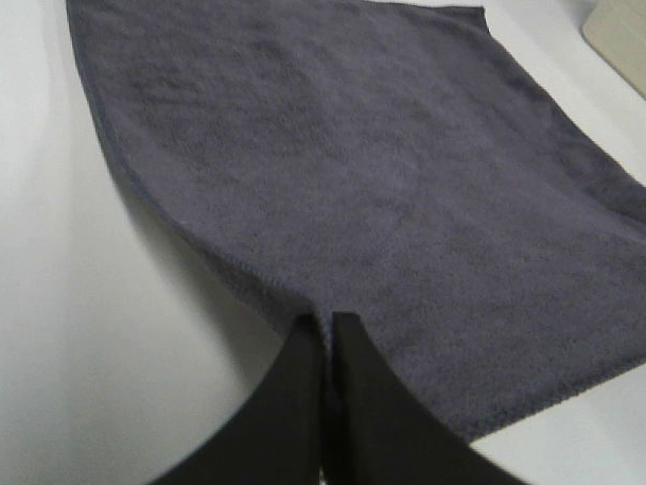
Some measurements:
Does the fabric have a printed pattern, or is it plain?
Plain, with no printed pattern
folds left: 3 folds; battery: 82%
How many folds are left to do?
There are 3 folds left to do.
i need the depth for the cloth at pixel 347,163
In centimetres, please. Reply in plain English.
The cloth at pixel 347,163 lies at roughly 27.6 cm from the camera.
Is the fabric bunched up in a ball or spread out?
Mostly spread out
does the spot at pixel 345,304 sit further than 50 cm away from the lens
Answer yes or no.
No.
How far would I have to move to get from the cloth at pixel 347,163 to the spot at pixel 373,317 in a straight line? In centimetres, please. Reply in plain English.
As the crow flies, the cloth at pixel 347,163 to the spot at pixel 373,317 is 8.9 cm.
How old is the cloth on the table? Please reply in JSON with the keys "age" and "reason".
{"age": null, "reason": "The cloth's age can't be told from a photo."}
